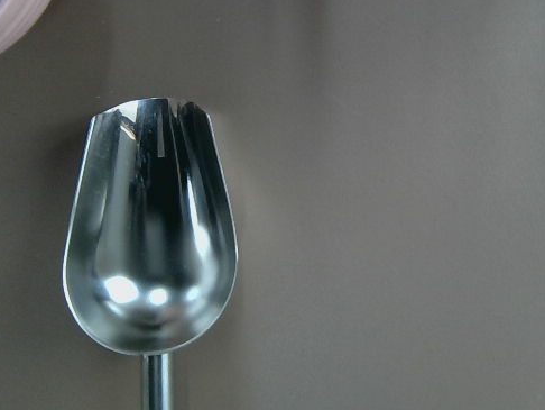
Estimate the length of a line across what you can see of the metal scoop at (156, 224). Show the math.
Physical span ≈ 14.7 cm
Edges: (135, 354), (177, 102)
Apparent span = √((177 - 135)² + (354 - 102)²) = 255 px
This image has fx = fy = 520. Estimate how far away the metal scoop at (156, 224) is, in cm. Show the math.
Distance from the camera = focal length × physical span / apparent span = 520 × 14.7 / 255 = 30.0 cm
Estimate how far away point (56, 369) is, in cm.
32.9
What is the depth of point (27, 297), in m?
0.327
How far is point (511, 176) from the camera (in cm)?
34.7
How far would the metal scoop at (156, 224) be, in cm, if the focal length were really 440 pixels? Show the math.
Distance from the camera = focal length × physical span / apparent span = 440 × 14.7 / 255 = 25.4 cm
